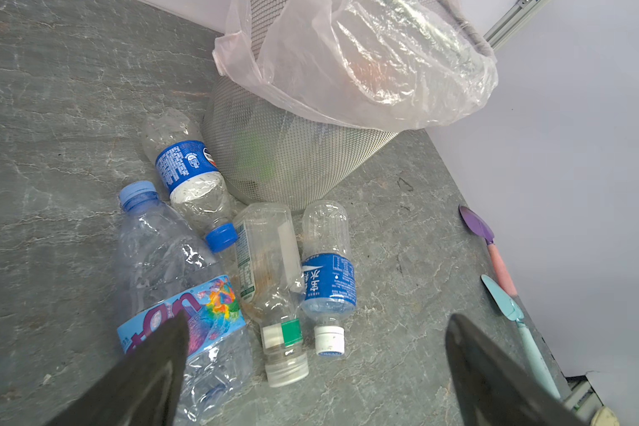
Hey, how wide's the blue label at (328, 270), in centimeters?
Width-wise, the blue label at (328, 270) comes in at 5.6 centimeters.

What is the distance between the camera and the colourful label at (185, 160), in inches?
The distance from the camera to the colourful label at (185, 160) is 11.7 inches.

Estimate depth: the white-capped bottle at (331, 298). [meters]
Looking through the camera, the white-capped bottle at (331, 298) is about 0.298 meters away.

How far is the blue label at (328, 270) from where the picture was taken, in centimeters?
The estimated depth of the blue label at (328, 270) from the camera is 31.4 centimeters.

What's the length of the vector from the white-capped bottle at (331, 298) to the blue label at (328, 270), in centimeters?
Going straight from the white-capped bottle at (331, 298) to the blue label at (328, 270) covers 2.8 centimeters.

